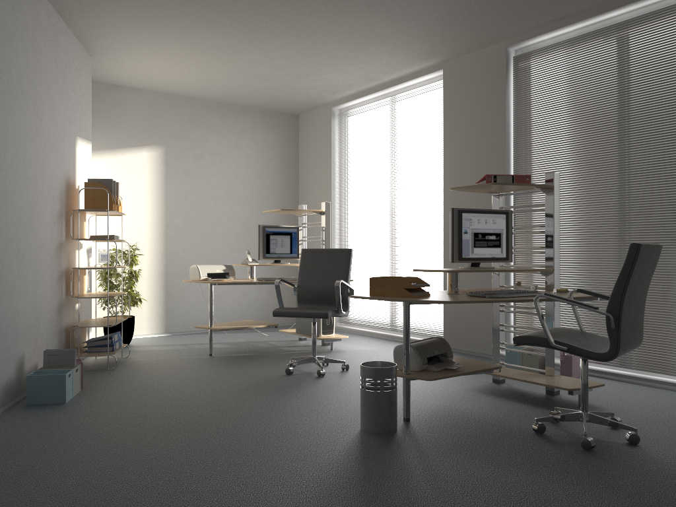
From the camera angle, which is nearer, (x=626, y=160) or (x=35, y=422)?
(x=35, y=422)

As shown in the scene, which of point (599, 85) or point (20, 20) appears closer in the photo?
point (20, 20)

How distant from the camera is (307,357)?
198 inches

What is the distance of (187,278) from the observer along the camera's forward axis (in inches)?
291

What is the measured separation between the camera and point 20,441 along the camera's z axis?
3098 millimetres

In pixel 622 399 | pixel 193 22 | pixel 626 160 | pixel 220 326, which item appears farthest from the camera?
pixel 220 326

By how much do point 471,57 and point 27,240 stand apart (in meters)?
4.31

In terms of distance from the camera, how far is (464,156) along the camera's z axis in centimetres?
588

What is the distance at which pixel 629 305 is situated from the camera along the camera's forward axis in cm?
298

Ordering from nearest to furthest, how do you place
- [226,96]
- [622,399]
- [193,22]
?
1. [622,399]
2. [193,22]
3. [226,96]

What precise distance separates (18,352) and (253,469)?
223cm

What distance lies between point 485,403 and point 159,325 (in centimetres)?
456

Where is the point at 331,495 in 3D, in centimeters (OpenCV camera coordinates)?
(-3, 99, 241)

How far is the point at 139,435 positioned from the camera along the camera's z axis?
3.21 metres

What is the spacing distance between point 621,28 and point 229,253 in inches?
202

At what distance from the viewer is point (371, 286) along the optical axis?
3.64m

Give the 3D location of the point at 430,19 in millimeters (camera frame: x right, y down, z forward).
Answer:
(784, -1991, 4982)

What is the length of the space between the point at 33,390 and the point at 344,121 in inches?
199

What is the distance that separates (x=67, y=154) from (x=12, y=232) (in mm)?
1460

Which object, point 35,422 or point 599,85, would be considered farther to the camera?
point 599,85

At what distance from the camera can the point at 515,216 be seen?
216 inches

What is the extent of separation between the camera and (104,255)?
5320 millimetres

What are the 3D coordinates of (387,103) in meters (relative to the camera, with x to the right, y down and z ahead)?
(0.58, -1.78, 6.95)
